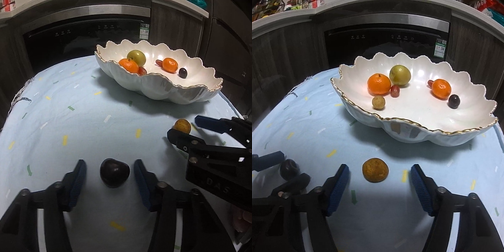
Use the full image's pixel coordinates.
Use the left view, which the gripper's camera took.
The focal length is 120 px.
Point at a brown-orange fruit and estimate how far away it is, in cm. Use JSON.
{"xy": [182, 126], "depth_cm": 13.4}
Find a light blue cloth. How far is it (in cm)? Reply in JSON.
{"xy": [72, 124], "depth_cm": 16.4}
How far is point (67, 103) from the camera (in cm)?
19.4
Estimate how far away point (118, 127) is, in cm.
15.9
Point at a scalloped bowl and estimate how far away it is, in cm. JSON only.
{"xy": [167, 87], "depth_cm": 12.8}
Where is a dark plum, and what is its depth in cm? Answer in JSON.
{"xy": [114, 172], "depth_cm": 10.3}
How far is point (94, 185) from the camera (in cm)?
11.2
